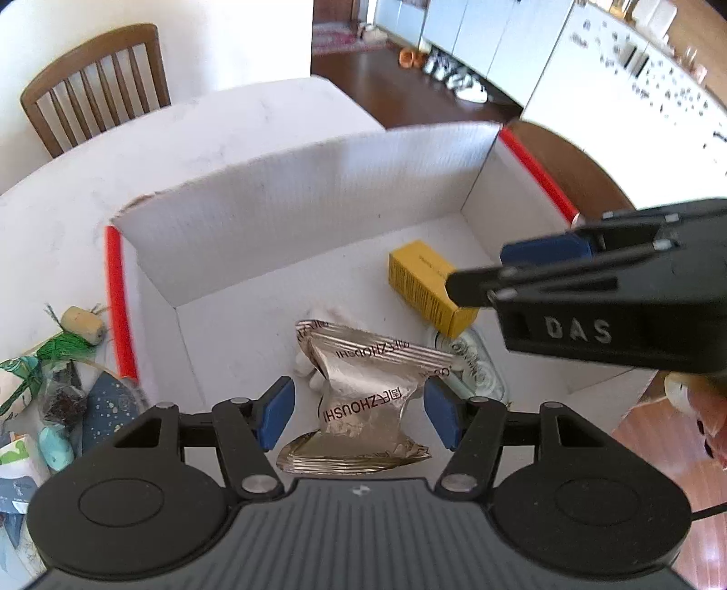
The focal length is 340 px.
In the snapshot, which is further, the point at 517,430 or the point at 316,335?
the point at 316,335

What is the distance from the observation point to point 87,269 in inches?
10.15

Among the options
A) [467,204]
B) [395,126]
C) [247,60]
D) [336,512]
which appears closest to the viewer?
[336,512]

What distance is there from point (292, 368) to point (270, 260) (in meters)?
0.09

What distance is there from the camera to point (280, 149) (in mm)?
343

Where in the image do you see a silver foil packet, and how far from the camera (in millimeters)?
(363, 395), 184 millimeters

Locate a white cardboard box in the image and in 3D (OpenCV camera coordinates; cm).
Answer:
[317, 191], at (-2.9, -7.8, 22.7)

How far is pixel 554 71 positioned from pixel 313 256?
1.74 meters

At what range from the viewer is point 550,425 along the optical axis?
78 millimetres

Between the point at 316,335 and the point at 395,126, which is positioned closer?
the point at 316,335

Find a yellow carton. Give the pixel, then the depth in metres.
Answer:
[425,283], 0.231 metres

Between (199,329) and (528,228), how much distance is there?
0.27 m

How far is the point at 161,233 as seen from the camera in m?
0.18

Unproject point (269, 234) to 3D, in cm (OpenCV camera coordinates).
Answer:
(-6.6, -4.9, 23.7)

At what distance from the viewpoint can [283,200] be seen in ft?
0.72

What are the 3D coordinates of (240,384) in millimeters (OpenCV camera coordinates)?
(-87, 60, 233)

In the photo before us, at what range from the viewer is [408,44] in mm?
1819

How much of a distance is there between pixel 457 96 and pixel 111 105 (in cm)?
187.8

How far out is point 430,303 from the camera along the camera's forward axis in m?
0.24

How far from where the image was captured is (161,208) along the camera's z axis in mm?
164
